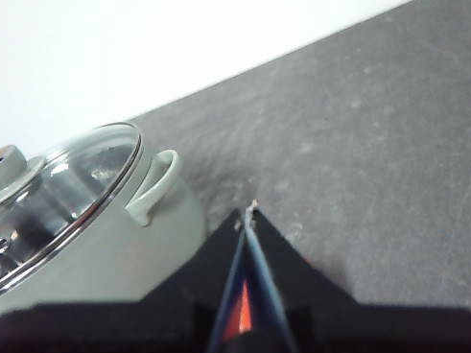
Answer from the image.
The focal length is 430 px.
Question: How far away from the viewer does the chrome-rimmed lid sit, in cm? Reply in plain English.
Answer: The chrome-rimmed lid appears at a camera distance of 46.8 centimetres.

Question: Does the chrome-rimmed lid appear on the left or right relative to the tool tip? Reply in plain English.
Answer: Measured against the claw, the chrome-rimmed lid lies left.

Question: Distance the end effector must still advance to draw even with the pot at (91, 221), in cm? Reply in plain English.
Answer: To be level with the pot, the gripper must still advance 16.9 centimetres.

